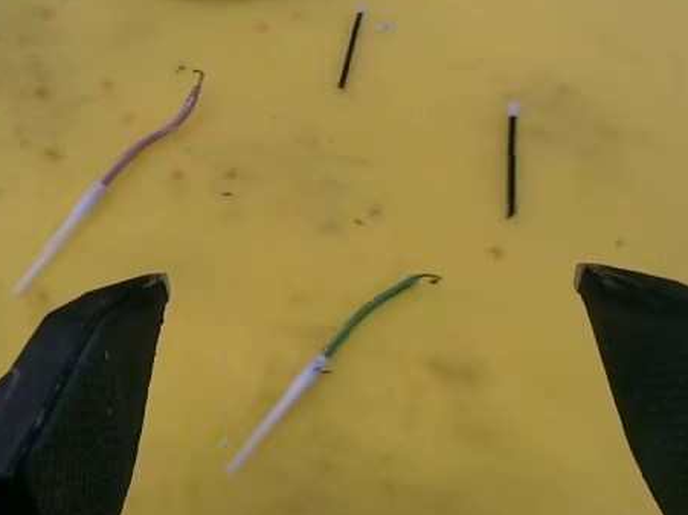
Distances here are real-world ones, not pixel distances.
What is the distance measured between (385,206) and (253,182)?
0.052 meters

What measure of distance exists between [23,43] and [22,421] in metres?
0.227

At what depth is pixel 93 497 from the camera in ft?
0.235

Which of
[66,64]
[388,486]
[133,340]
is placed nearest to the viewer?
[133,340]

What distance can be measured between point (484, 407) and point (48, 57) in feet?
0.711

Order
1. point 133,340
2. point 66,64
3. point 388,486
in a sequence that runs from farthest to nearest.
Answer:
1. point 66,64
2. point 388,486
3. point 133,340

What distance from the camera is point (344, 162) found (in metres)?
0.238

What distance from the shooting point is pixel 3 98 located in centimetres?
22.3

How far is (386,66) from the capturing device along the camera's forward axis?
0.266m

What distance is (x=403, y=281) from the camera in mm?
220

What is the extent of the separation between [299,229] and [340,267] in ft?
0.069

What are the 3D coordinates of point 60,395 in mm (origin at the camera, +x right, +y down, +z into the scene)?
(-31, 15, 64)

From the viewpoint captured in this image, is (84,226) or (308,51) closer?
(84,226)

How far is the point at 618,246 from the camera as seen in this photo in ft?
0.804

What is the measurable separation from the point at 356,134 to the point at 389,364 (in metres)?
0.097

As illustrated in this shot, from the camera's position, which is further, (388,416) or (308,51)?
(308,51)

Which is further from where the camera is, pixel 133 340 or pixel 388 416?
pixel 388 416

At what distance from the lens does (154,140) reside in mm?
226

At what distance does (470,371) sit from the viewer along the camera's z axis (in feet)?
0.689

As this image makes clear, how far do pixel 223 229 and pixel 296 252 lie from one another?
28 millimetres

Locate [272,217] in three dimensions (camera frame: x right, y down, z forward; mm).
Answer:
(-27, -15, 222)

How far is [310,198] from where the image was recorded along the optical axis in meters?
0.228

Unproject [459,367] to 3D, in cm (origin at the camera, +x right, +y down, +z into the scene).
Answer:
(4.0, 3.8, 21.0)
